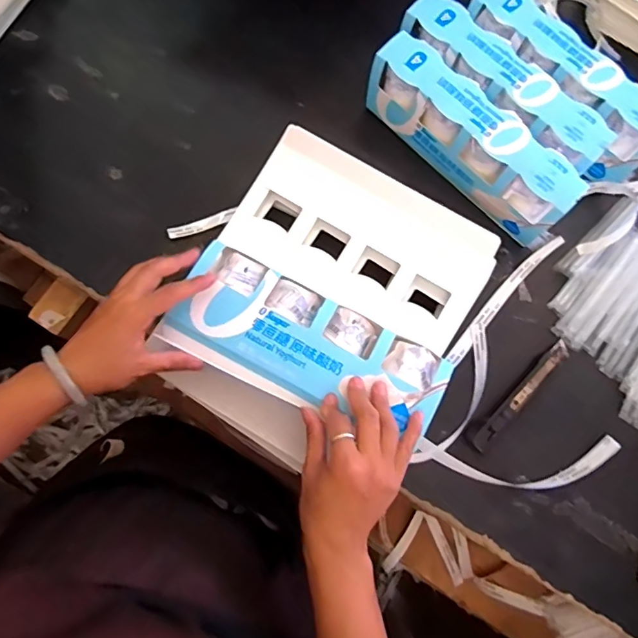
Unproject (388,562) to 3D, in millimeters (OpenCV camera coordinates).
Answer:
(93, 323, 659)

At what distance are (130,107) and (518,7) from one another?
1.591 feet

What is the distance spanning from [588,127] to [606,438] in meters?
0.34

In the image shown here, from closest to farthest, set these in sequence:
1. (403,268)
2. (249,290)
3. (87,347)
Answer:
(87,347)
(249,290)
(403,268)

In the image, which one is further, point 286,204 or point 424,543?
point 424,543

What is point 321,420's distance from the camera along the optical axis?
443 mm

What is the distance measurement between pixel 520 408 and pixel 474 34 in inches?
16.60

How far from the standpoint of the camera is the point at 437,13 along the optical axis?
0.53 meters

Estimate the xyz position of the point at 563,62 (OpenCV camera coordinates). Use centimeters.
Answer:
(27.5, -28.8, 52.6)

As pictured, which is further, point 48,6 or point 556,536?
point 48,6

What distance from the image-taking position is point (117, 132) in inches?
24.10

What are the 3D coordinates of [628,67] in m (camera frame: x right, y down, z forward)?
(0.424, -0.345, 0.640)

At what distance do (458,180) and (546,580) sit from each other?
45.3 cm

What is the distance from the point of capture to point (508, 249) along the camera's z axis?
0.59 m

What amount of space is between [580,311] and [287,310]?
343 mm

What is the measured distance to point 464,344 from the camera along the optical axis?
56.2 centimetres

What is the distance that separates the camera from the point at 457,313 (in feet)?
1.77

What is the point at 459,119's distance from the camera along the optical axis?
51.4 centimetres

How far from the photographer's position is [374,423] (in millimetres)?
425

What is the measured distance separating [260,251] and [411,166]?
233 millimetres

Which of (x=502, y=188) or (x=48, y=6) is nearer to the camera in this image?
(x=502, y=188)

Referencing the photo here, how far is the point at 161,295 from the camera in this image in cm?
43.6

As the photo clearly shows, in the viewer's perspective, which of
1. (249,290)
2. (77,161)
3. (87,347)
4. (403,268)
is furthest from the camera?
(77,161)
